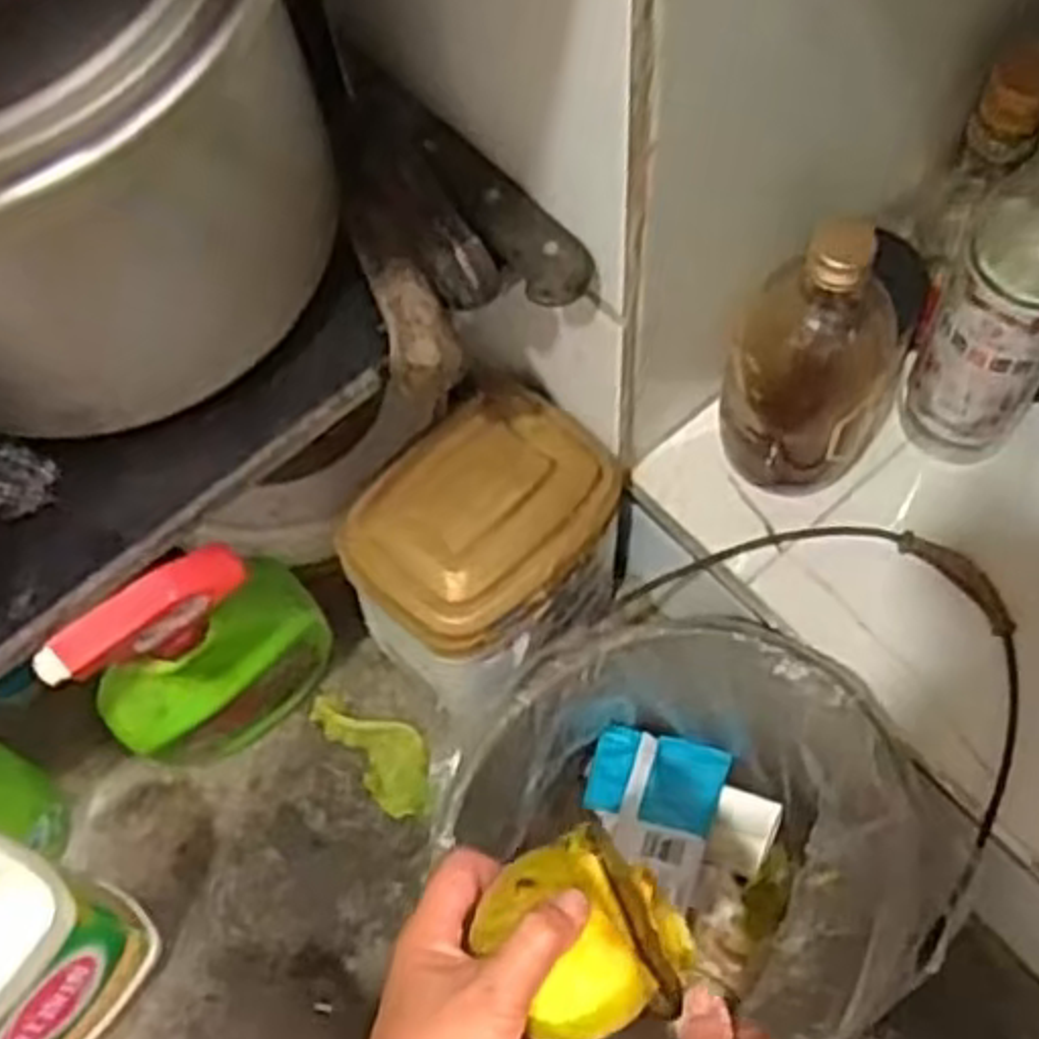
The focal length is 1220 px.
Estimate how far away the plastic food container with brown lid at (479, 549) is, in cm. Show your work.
Endpoints: (372, 639), (600, 443)
Physical span ≈ 17.8 cm
Apparent span = √((600 - 372)² + (639 - 443)²) = 301 px
Depth = focal length · physical span / apparent span = 1220 · 17.8 / 301 = 72.1 cm
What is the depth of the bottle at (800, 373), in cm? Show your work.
Endpoints: (854, 220), (777, 492)
Physical span ≈ 14.4 cm
Apparent span = √((854 - 777)² + (492 - 220)²) = 283 px
Depth = focal length · physical span / apparent span = 1220 · 14.4 / 283 = 62.1 cm
